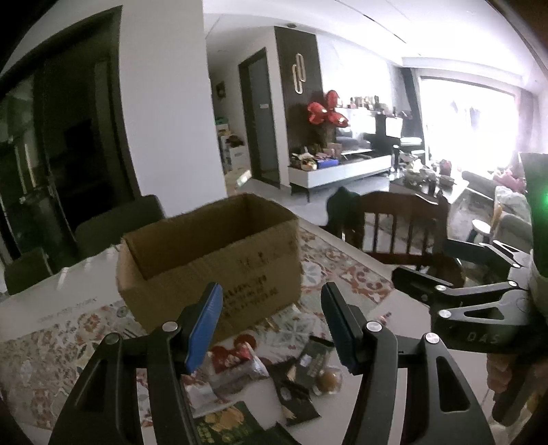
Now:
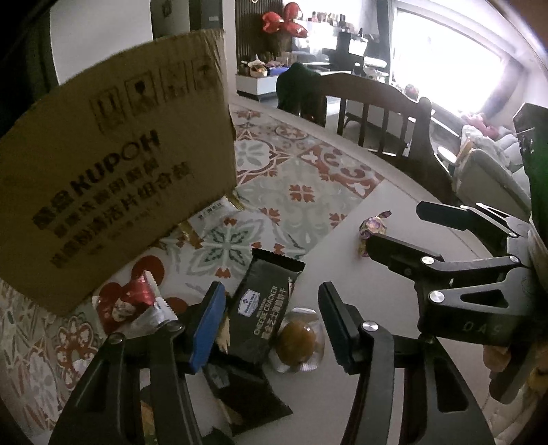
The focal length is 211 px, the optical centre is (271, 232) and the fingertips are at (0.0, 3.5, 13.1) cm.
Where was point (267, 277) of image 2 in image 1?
[315, 349]
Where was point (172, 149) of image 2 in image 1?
[270, 282]
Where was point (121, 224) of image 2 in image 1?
[237, 316]
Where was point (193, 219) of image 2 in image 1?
[274, 316]
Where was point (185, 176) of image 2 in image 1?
[275, 294]
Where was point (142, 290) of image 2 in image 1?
[245, 351]
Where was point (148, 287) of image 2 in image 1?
[248, 350]
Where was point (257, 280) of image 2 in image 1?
[310, 350]
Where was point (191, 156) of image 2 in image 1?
[279, 285]
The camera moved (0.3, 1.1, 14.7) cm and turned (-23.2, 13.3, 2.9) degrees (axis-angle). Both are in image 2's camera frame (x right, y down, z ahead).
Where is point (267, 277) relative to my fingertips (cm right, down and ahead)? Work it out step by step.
In image 1: (315, 349)
Lens distortion: too large to triangulate
Depth ~ 14.2 cm
Right of the camera = (x - centre x) * depth / focal length = (267 - 271) * 14.2 / 211 = -0.3 cm
Down from the camera = (y - centre y) * depth / focal length = (277 - 232) * 14.2 / 211 = 3.0 cm
Offset = (right, down, depth) - fingertips = (-0.3, 3.0, 14.2) - (0.0, 3.5, 13.1) = (-0.3, -0.5, 1.1) cm
Would the fingertips close on that exact spot? maybe
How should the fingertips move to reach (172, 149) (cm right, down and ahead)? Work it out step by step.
In image 1: (270, 282)
Lens distortion: too large to triangulate
Depth ~ 12.3 cm
Right of the camera ~ -6.7 cm
Down from the camera ~ -5.6 cm
Offset = (right, down, depth) - fingertips = (-6.7, -5.6, 12.3) - (0.0, 3.5, 13.1) = (-6.7, -9.1, -0.8) cm
Would the fingertips close on that exact spot? no
